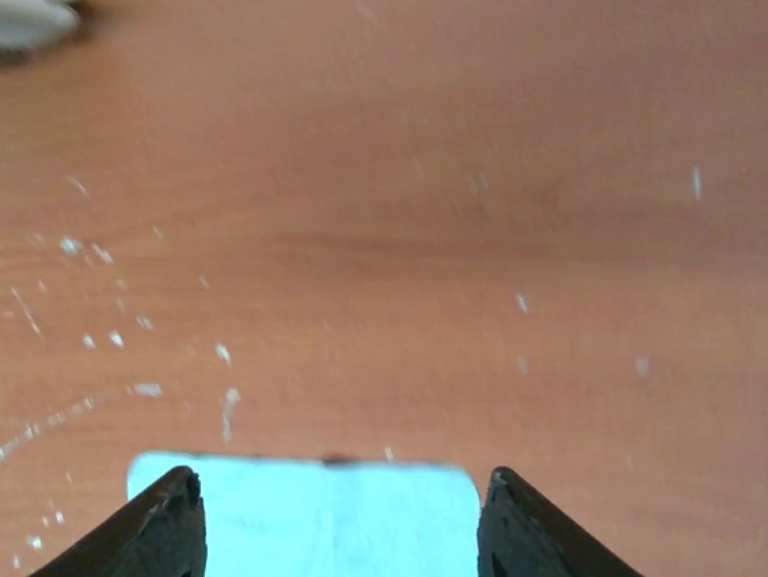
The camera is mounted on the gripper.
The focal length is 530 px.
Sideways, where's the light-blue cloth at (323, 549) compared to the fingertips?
0.6cm left
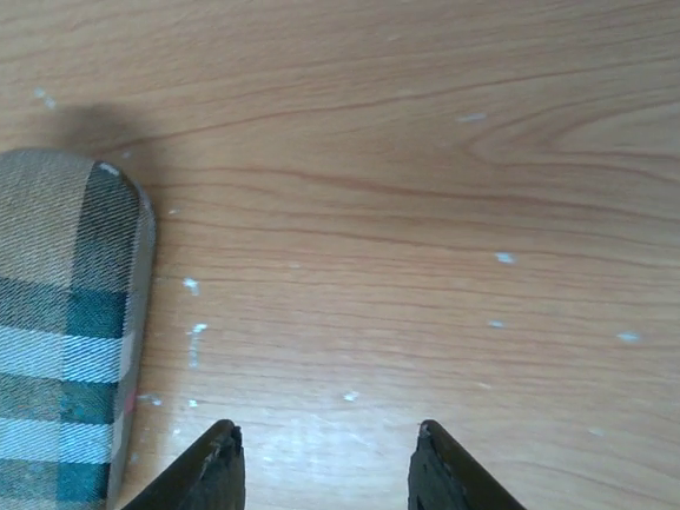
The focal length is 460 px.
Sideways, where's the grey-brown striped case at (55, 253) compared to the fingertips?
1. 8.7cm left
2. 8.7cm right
1. 8.7cm left
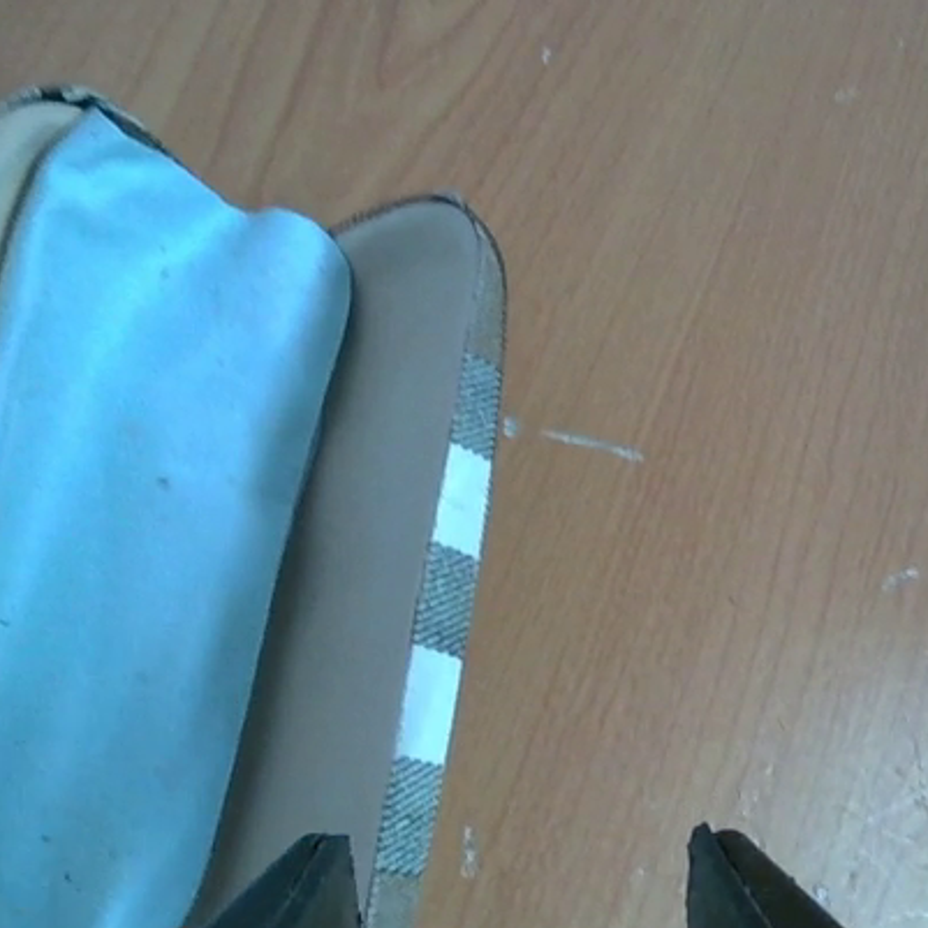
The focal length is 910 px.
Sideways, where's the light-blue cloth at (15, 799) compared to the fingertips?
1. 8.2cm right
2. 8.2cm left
2. 8.2cm left
